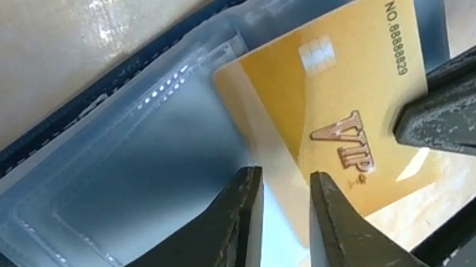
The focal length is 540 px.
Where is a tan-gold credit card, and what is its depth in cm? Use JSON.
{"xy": [314, 90], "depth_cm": 14.2}
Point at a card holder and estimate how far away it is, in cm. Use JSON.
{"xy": [120, 166], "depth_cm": 12.8}
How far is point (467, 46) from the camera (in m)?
0.233
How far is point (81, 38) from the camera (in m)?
0.113
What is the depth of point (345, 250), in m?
0.095
